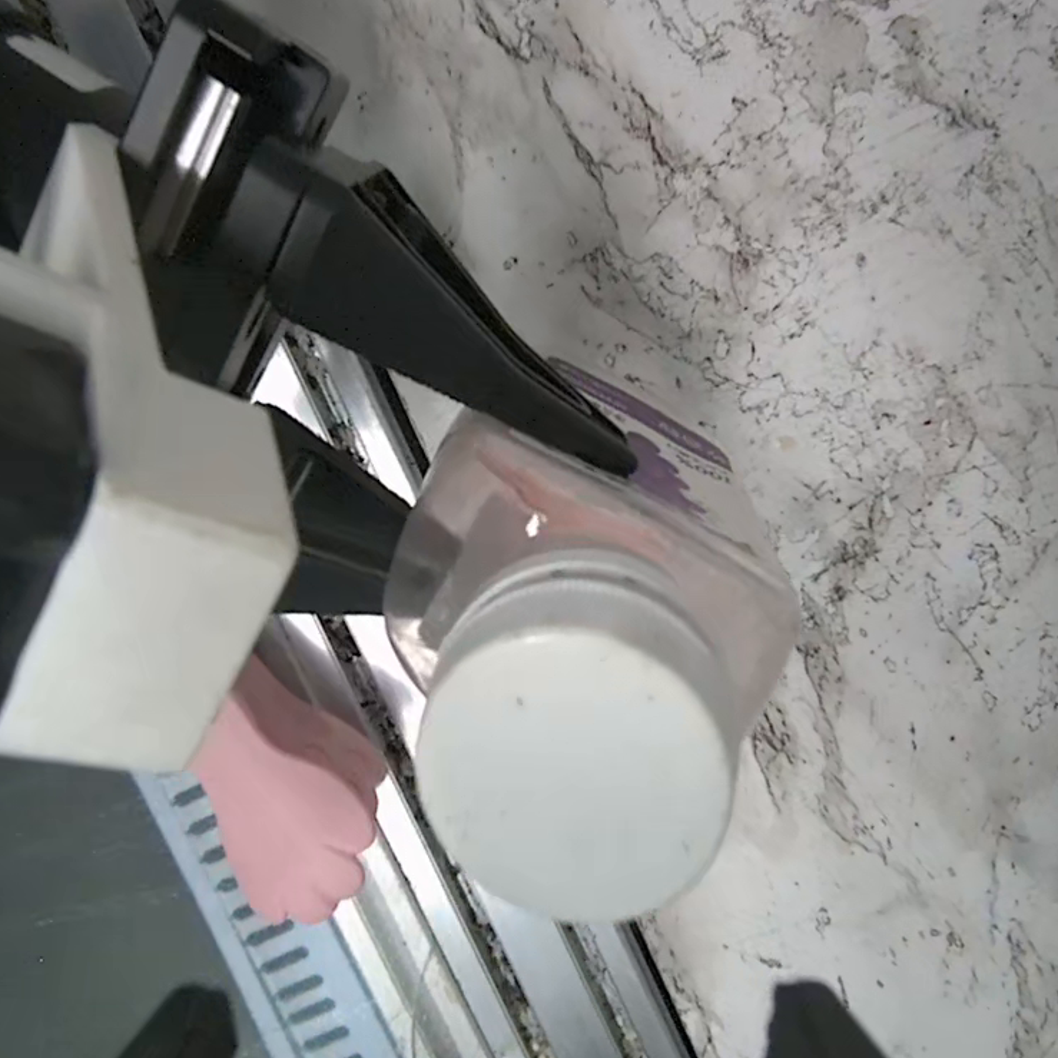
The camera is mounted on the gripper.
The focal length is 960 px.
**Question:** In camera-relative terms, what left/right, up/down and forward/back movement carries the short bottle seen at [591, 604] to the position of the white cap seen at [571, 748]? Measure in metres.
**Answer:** left: 0.002 m, down: 0.017 m, forward: 0.001 m

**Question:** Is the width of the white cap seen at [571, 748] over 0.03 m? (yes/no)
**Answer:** yes

